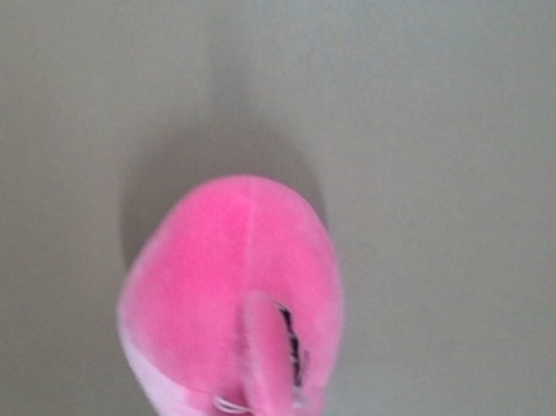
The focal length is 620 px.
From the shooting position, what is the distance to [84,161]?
45.6 cm

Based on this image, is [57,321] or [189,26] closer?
[189,26]

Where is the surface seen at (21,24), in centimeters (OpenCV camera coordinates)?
(-18.6, -13.3, 43.7)

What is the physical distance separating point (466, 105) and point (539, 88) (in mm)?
50

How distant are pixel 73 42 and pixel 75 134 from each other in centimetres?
6.6

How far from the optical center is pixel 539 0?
43.7 cm

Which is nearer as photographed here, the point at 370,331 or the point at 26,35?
the point at 26,35

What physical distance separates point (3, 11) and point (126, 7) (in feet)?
0.297

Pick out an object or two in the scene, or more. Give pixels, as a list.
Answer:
- pink toy (231,324)

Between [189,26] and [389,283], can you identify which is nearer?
[189,26]

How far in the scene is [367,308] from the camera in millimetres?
479

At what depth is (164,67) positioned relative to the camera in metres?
0.443

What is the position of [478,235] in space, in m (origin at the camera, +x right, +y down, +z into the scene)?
(0.147, 0.021, 0.468)

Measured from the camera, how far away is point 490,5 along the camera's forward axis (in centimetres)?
43.7

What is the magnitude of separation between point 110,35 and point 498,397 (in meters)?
0.405

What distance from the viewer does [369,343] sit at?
484 mm

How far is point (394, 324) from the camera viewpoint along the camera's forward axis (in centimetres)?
48.1

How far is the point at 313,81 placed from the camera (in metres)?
0.446
